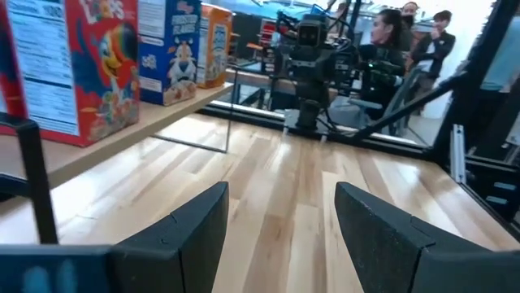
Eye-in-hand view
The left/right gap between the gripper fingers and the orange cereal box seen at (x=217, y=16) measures 79mm left.
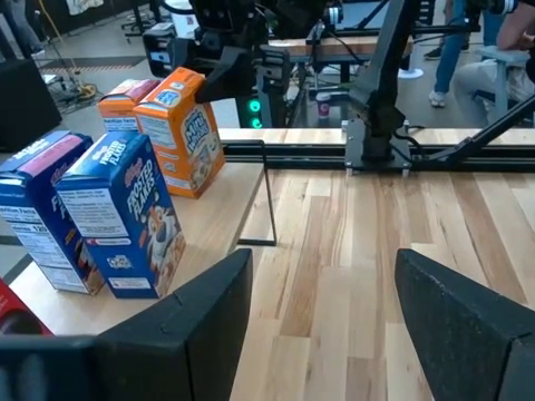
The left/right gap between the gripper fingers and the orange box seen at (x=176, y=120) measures 132mm left.
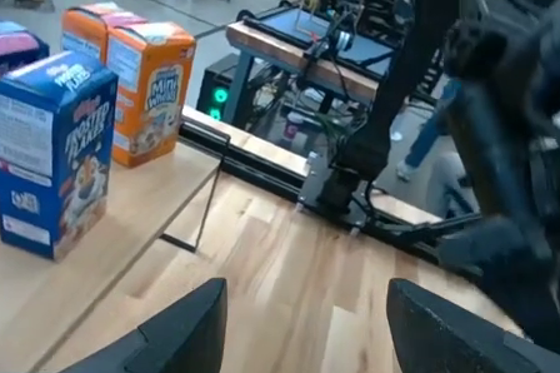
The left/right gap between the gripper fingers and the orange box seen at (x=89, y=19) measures 168mm left.
